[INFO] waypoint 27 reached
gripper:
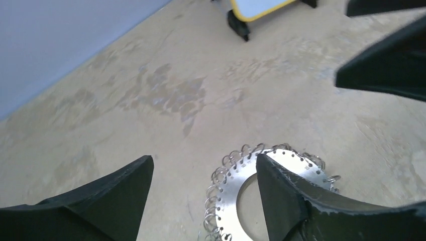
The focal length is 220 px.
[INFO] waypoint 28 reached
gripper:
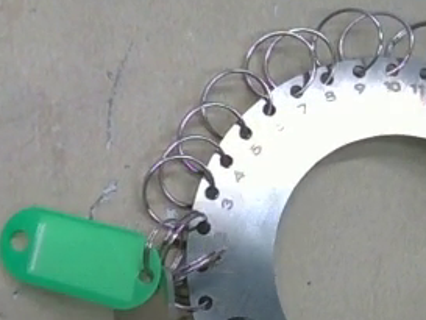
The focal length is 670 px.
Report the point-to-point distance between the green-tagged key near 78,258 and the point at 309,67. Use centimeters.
10.6
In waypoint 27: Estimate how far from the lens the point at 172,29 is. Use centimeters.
47.9
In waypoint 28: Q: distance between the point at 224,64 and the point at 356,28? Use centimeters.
5.2
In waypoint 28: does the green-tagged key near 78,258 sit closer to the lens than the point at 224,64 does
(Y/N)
Y
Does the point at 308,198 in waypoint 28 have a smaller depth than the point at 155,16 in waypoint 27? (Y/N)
Y
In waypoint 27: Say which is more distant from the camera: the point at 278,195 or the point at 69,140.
point at 69,140
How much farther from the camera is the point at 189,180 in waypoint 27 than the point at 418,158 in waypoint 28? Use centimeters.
5.1
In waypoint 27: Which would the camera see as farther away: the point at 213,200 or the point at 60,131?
point at 60,131
